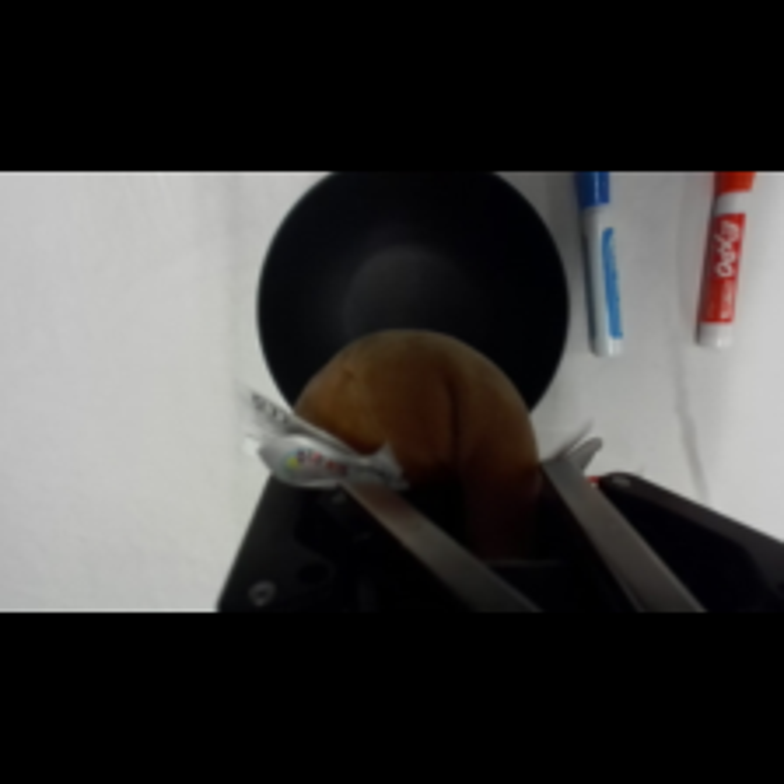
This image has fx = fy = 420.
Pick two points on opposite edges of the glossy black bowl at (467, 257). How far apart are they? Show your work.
Physical span: about 16.7 cm
Edge pixels: (264, 285), (565, 289)
Span in the image = sqrt((565 - 264)^2 + (289 - 285)^2) = 301 px
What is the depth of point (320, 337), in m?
0.285
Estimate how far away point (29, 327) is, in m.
0.319
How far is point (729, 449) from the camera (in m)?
0.296
